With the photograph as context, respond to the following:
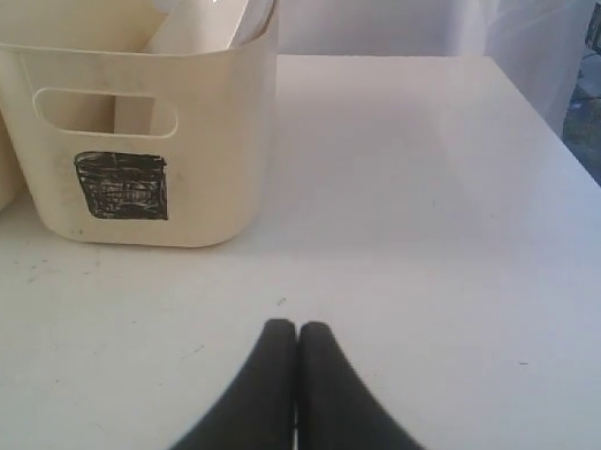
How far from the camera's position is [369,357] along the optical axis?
0.328m

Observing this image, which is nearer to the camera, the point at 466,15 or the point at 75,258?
the point at 75,258

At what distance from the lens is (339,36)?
0.754 m

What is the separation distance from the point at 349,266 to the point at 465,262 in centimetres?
8.1

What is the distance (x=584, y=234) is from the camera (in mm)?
425

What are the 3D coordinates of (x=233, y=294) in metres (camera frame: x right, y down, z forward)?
(-0.043, 0.044, 0.367)

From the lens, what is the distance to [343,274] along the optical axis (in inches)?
15.11

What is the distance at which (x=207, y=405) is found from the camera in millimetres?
301

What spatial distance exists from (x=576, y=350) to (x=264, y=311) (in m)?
0.184

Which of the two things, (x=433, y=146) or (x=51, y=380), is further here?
(x=433, y=146)

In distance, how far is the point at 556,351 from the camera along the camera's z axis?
334mm

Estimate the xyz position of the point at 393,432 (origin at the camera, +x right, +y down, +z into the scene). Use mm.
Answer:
(13, 28, 79)

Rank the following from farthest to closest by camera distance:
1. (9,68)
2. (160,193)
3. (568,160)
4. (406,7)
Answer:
(406,7) > (568,160) > (160,193) > (9,68)

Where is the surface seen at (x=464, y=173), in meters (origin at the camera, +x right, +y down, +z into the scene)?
(0.142, -0.045, 0.490)

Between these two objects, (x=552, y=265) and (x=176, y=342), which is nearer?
(x=176, y=342)

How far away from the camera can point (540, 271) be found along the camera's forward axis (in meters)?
0.390

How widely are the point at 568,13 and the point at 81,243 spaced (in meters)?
0.667

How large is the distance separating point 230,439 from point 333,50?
0.743 m

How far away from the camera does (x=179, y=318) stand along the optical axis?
13.77 inches

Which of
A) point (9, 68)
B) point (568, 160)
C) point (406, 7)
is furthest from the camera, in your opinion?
point (406, 7)

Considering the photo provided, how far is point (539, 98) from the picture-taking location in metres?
0.804

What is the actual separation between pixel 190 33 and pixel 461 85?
315 millimetres

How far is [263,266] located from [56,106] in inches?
6.59
